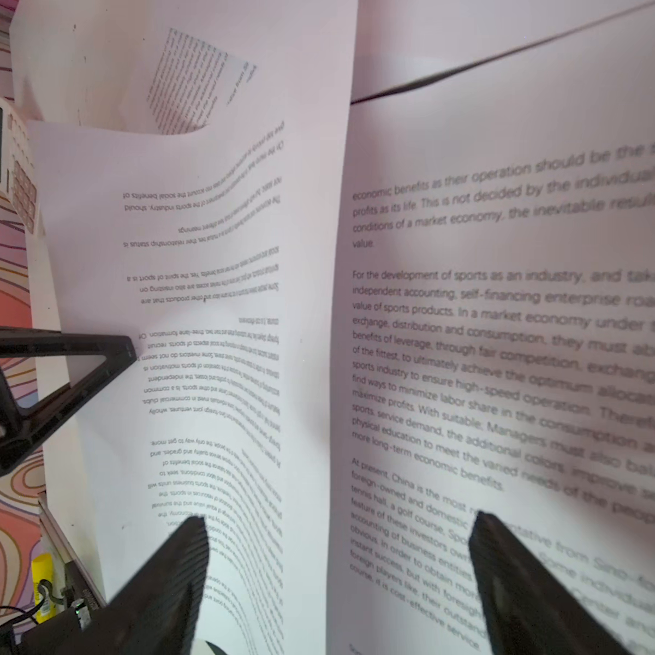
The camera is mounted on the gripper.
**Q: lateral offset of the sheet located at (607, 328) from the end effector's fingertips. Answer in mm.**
Right by 73 millimetres

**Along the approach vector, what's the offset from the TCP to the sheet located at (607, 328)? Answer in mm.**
About 23 millimetres

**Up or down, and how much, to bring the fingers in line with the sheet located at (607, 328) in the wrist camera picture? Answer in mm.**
Up by 44 millimetres

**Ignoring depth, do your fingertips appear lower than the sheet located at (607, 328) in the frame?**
Yes

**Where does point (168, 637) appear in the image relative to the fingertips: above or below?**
Below

